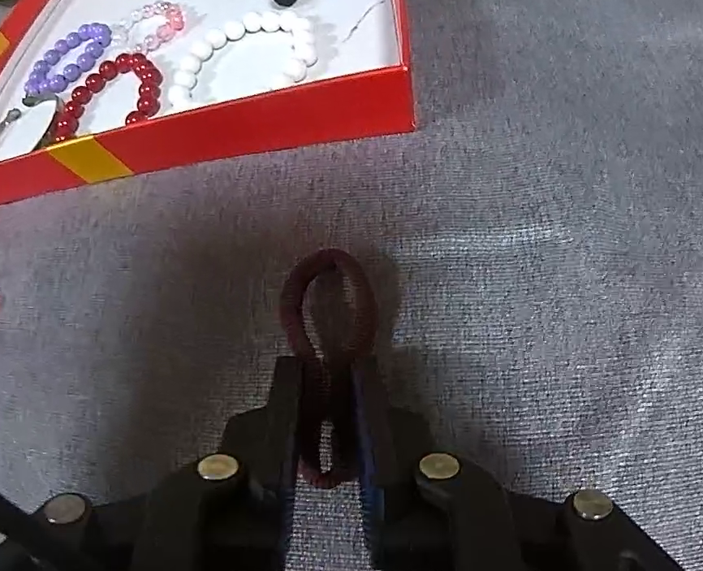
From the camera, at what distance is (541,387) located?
0.12m

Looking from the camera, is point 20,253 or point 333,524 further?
point 20,253

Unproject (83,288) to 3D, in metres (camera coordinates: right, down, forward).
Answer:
(-0.098, 0.003, 0.165)

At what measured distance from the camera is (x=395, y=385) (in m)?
0.13

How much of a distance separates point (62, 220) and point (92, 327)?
2.31 inches

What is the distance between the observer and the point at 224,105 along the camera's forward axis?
15.1 cm

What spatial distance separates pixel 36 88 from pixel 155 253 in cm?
15.8

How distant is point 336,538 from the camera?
117 millimetres

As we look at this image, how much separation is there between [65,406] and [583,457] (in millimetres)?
158

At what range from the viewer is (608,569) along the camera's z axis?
0.189 feet

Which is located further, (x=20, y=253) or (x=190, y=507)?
(x=20, y=253)

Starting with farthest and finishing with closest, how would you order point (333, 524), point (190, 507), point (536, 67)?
point (536, 67)
point (333, 524)
point (190, 507)

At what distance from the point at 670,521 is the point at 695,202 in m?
0.10

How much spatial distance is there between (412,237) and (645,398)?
8.3 centimetres

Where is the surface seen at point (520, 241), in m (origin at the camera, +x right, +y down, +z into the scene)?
(0.050, -0.012, 0.142)

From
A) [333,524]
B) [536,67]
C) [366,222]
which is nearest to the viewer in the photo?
[333,524]

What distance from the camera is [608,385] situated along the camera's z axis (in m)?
0.12

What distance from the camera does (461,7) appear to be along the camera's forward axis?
0.20 metres

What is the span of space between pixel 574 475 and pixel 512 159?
10.0cm

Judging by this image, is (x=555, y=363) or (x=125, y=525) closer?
(x=125, y=525)

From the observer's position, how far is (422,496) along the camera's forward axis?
77mm

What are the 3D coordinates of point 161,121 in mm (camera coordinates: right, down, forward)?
(-65, -55, 155)

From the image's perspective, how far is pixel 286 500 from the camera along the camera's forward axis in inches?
3.05
